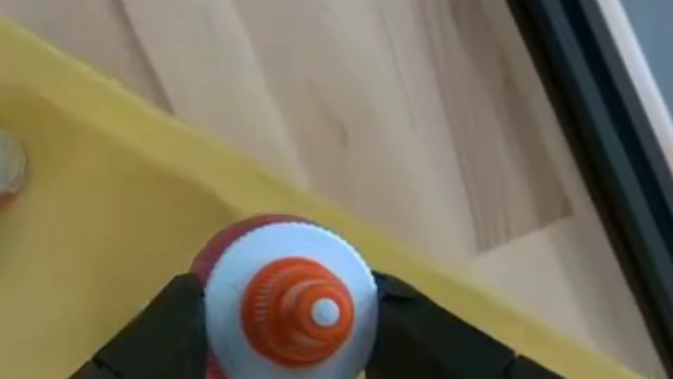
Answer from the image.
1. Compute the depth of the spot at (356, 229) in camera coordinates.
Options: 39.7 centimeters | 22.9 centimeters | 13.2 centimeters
22.9 centimeters
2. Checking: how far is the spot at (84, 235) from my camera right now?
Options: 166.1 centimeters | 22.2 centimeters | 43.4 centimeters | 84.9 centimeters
22.2 centimeters
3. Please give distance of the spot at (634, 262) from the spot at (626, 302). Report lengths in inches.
0.6 inches.
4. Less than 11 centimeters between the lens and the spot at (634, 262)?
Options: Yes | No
No
